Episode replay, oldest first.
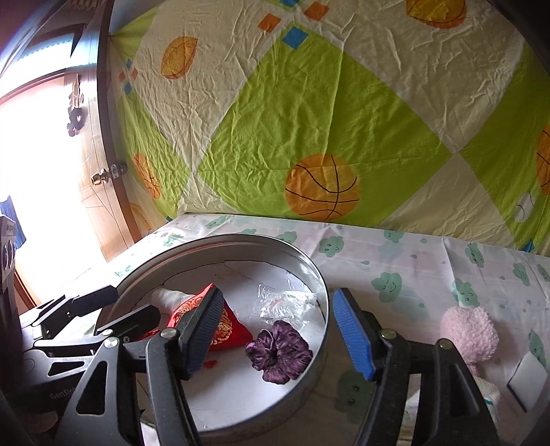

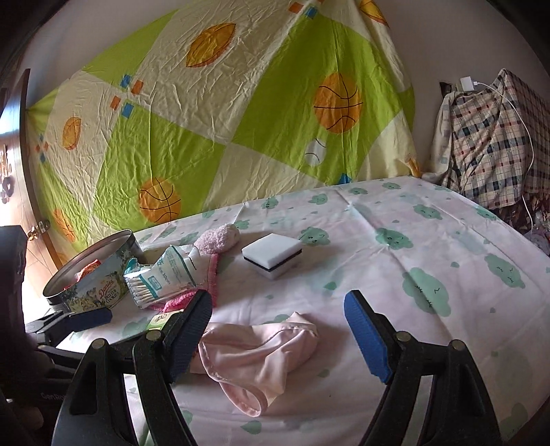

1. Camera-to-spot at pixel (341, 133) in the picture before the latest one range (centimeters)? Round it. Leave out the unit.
31
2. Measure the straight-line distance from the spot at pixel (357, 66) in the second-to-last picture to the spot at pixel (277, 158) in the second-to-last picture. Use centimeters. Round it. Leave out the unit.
23
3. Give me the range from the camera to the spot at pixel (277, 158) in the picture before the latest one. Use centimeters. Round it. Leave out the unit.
38
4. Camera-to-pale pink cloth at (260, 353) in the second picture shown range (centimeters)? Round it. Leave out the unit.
14
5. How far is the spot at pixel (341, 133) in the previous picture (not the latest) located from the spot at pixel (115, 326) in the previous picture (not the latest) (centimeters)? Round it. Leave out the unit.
37
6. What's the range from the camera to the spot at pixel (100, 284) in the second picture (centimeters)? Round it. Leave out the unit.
23
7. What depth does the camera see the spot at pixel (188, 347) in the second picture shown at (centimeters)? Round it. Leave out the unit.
8
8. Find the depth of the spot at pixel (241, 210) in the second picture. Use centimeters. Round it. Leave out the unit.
52
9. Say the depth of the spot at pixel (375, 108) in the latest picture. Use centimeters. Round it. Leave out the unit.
43
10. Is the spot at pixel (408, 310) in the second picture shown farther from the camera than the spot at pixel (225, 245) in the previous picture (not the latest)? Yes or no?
No
